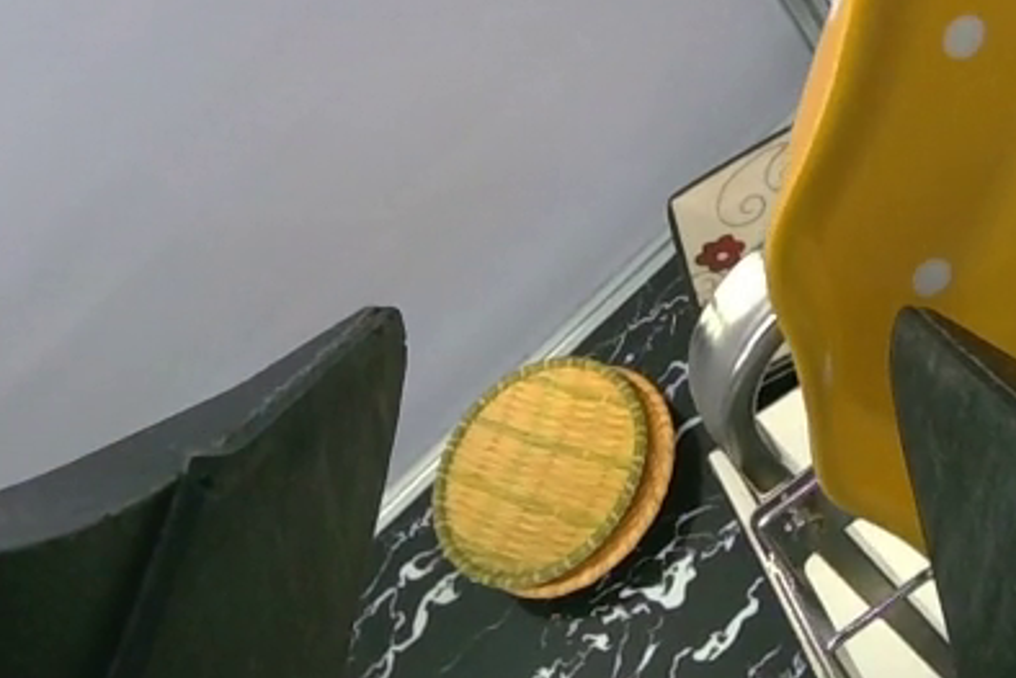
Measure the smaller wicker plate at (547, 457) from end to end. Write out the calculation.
Actual span: about 17.9 cm
Edge pixels: (464, 574), (615, 372)
Apparent span = sqrt((615 - 464)^2 + (574 - 372)^2) = 252 px
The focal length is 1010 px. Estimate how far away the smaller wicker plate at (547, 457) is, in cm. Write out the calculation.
Depth = focal length * actual span / apparent span = 1010 * 17.9 / 252 = 71.7 cm
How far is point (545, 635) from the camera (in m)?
0.690
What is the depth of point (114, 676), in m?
0.069
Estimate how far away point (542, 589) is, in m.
0.683
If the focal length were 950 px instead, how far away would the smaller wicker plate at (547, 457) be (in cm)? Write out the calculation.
Depth = focal length * actual span / apparent span = 950 * 17.9 / 252 = 67.5 cm
